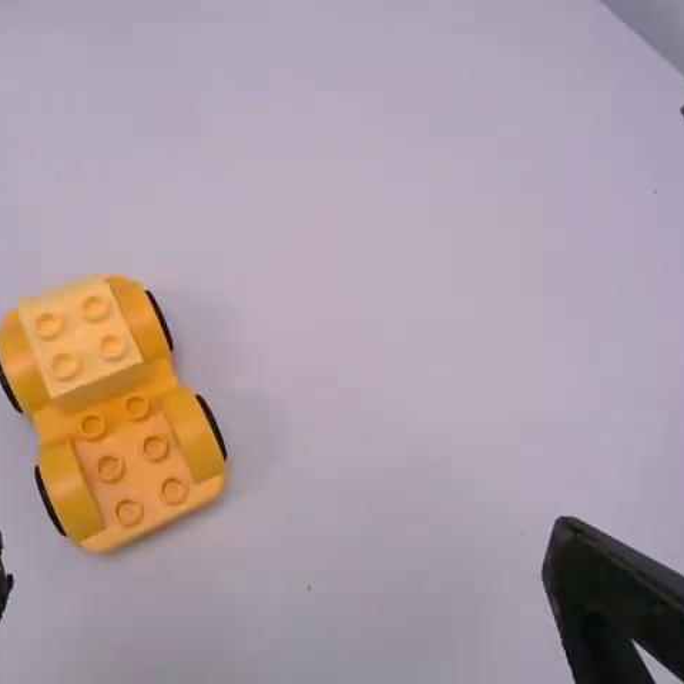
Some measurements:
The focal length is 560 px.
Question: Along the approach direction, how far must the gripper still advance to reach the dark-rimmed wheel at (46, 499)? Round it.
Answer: Roughly 7 cm ahead of the tips.

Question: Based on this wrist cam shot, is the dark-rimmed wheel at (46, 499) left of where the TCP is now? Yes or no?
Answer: yes

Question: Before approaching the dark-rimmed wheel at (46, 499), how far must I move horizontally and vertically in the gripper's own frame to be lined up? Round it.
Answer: Move the gripper 7 cm left and 5 cm down.

